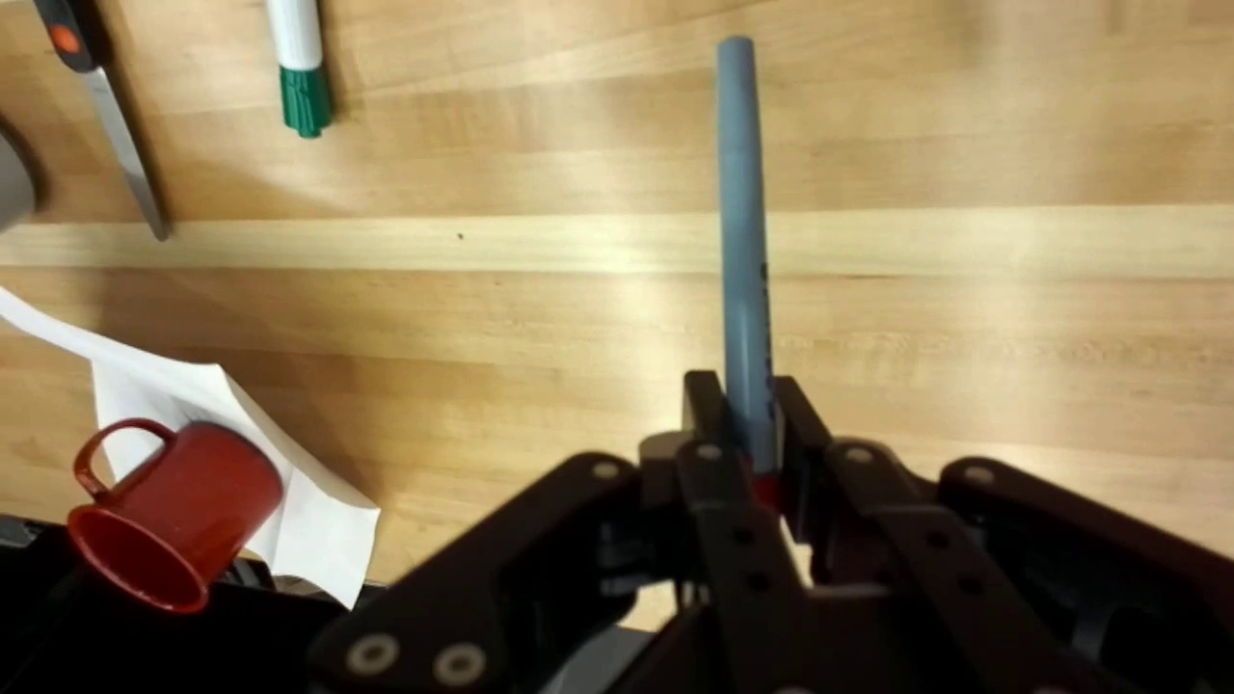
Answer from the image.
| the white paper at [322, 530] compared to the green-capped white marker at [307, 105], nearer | The green-capped white marker |
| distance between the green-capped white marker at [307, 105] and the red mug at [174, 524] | 258 mm |
